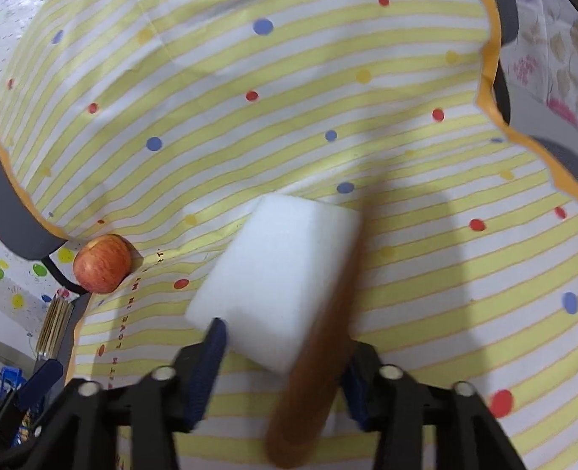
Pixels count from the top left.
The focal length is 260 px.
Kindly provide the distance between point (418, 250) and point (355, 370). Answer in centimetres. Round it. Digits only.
10

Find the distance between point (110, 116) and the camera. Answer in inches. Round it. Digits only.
7

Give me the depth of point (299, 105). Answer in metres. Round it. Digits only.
0.20

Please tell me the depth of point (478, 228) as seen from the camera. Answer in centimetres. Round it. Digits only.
15

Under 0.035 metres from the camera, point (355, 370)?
No

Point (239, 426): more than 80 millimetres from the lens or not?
Yes

